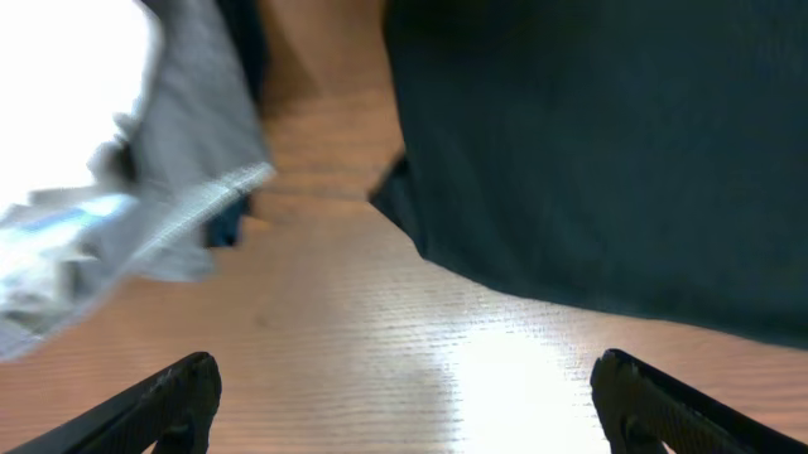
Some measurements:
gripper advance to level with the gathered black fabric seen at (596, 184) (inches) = 6
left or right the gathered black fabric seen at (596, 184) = right
